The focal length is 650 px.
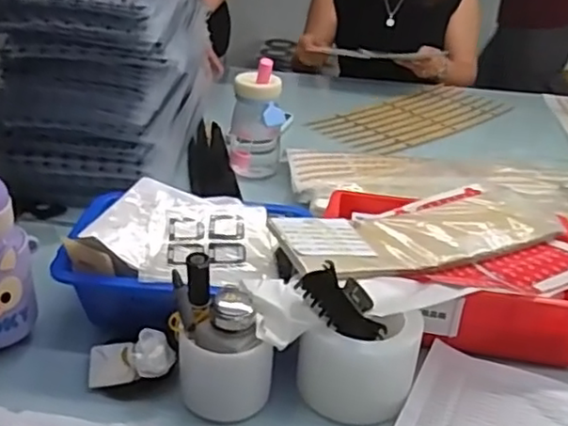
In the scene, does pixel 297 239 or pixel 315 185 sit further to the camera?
pixel 315 185

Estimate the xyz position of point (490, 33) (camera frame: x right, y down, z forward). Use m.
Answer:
(0.710, -0.618, 2.272)

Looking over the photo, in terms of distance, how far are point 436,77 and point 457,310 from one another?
1003 millimetres

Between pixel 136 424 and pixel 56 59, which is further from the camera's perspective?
pixel 56 59

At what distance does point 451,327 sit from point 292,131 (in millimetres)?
675

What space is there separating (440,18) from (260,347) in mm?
1311

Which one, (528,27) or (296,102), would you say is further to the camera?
(528,27)

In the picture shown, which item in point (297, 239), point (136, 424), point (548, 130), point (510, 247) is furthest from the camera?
point (548, 130)

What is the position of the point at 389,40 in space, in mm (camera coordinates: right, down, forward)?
(275, -448, 1713)

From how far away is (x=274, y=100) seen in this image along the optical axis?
1.022m

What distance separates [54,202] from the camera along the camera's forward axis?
36.75 inches

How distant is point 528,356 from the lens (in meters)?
0.682

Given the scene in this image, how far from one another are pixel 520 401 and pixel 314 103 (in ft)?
3.465

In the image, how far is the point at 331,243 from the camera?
0.683 meters

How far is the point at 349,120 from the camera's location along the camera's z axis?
1334mm

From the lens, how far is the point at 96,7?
83.6 cm

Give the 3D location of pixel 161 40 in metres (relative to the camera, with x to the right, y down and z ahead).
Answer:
(-0.166, -0.231, 0.876)

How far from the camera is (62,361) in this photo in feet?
2.124

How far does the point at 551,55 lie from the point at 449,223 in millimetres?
1671

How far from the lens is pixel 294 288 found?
0.604 m

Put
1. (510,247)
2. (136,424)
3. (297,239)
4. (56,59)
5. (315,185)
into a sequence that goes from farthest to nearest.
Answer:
(315,185), (56,59), (510,247), (297,239), (136,424)

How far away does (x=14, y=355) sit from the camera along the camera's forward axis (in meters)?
0.660

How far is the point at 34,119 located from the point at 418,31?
110.0 centimetres
